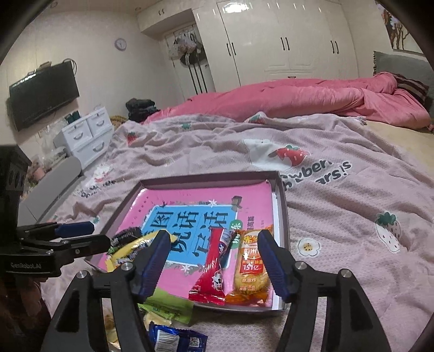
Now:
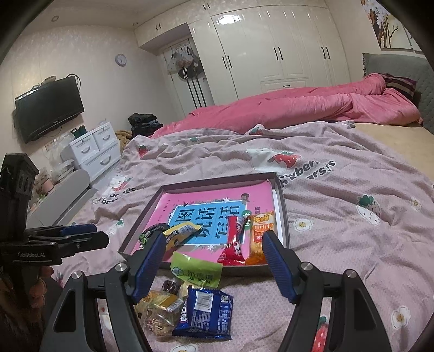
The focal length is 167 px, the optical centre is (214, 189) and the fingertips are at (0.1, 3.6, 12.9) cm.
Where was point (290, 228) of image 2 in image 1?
[292, 251]
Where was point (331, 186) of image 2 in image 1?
[346, 196]
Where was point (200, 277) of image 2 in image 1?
[167, 310]
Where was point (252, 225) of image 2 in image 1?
[241, 246]
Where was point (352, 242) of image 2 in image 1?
[368, 278]
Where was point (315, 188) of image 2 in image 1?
[327, 197]
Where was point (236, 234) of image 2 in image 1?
[218, 257]
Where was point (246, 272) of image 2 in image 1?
[226, 312]
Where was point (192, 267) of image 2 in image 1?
[155, 298]
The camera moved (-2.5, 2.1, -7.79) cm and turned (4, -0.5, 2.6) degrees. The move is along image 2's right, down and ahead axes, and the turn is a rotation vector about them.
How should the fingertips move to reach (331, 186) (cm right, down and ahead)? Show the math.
In image 1: (346, 196)
Lens distortion: too large to triangulate
Estimated depth ~ 26.8 cm
Right of the camera ~ 22.6 cm
Down from the camera ~ -0.6 cm
Offset = (right, down, depth) - fingertips = (22.6, -0.6, 26.8) - (0.1, 3.6, 12.9) = (22.5, -4.2, 13.9) cm
Between the fingers? no
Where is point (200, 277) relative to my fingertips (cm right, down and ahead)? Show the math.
In image 1: (167, 310)
Lens distortion: too large to triangulate
Estimated depth ~ 21.4 cm
Right of the camera ~ -2.0 cm
Down from the camera ~ 12.6 cm
Offset = (right, down, depth) - fingertips = (-2.0, 12.6, 21.4) - (0.1, 3.6, 12.9) = (-2.1, 9.0, 8.5) cm
Between the fingers? no
